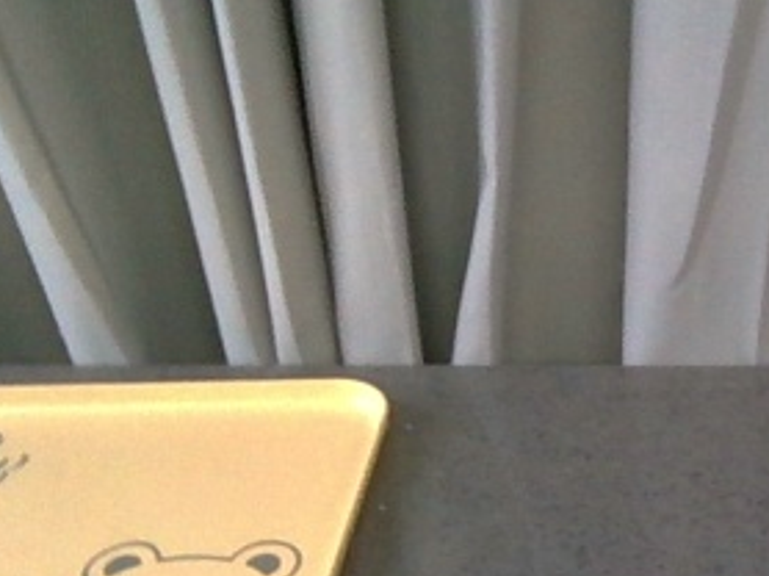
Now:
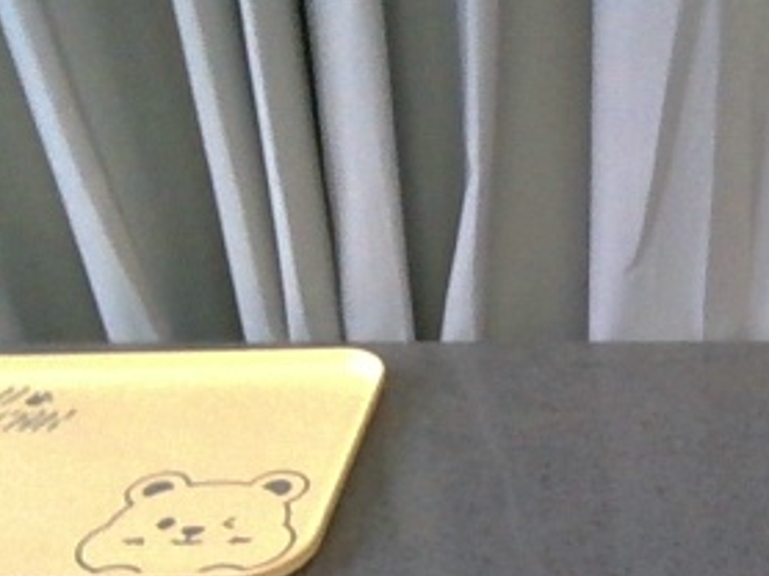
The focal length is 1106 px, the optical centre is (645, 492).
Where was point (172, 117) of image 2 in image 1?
[134, 108]
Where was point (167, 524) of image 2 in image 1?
out of view
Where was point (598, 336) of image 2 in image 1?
[635, 359]
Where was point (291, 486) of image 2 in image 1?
[281, 562]
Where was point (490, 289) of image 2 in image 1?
[510, 307]
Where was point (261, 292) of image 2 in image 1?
[244, 309]
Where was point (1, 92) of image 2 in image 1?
out of view
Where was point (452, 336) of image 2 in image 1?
[465, 358]
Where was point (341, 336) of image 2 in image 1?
[337, 358]
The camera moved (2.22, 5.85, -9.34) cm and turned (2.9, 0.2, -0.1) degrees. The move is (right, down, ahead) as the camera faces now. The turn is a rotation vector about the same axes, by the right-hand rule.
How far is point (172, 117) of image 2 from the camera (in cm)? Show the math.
In image 1: (134, 108)
Lens distortion: small
Without the rotation = (134, 108) rotated by (-2.9, -0.2, 0.1) degrees = (138, 168)
Disparity in y = 168 − 117 = 51 px
Pixels from centre = 168 − 492 = -324 px
Depth = (focal length × move down − pixels from centre × move ahead) / disparity = (1106 × 5.85 − (-324) × (-9.34)) / 51 = (6470.1 − 3026.16) / 51 = 3443.94 / 51 = 67.5 cm
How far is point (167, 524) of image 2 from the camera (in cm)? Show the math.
In image 1: out of view, so can't triangulate
Depth by eye ≈ 55.0 cm
